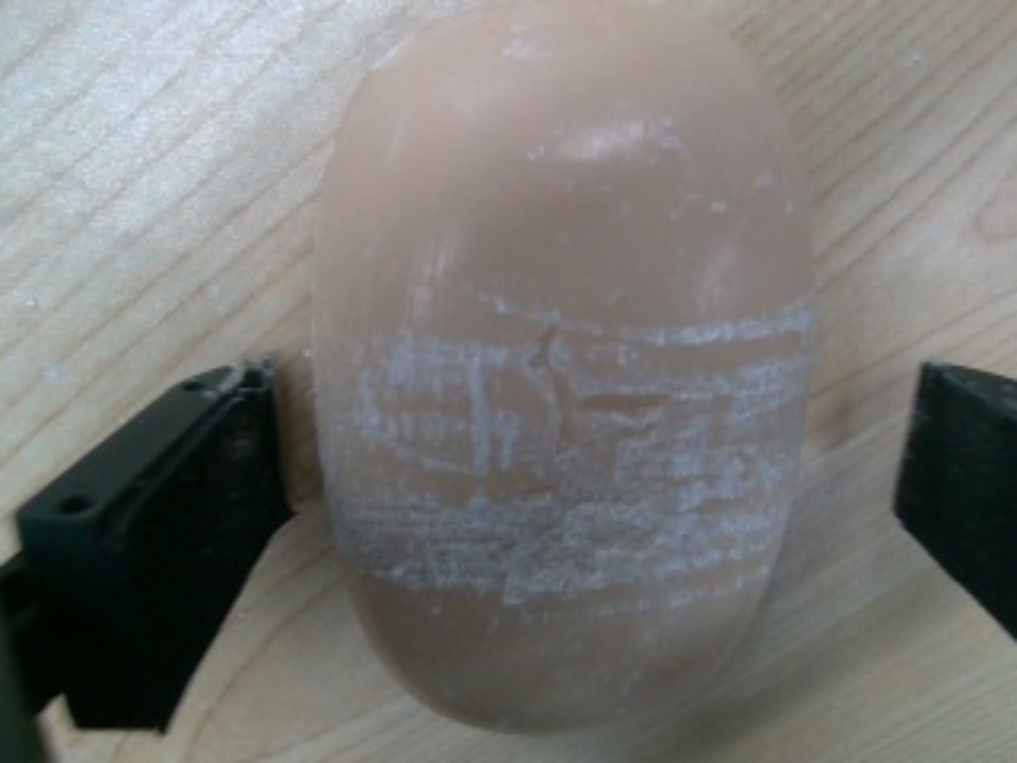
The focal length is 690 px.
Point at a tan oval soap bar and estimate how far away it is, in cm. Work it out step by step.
Location: (560, 364)
Edge pixels: (313, 365), (812, 365)
Span in pixels = 812 - 313 = 499 px
Actual span: about 5.0 cm
Distance = focal length * actual span / span in pixels = 690 * 5.0 / 499 = 6.9 cm
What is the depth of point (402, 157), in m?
0.06
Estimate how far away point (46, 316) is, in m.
0.09
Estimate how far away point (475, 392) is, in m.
0.06
